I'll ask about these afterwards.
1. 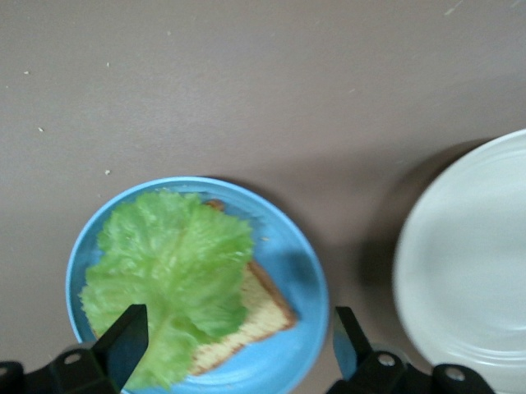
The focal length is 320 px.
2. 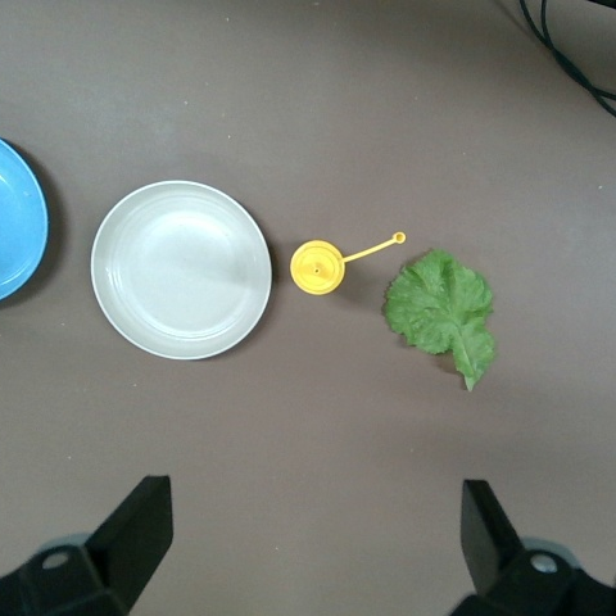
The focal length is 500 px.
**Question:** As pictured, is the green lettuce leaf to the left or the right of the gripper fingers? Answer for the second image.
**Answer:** Right

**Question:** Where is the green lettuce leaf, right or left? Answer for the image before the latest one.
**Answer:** Left

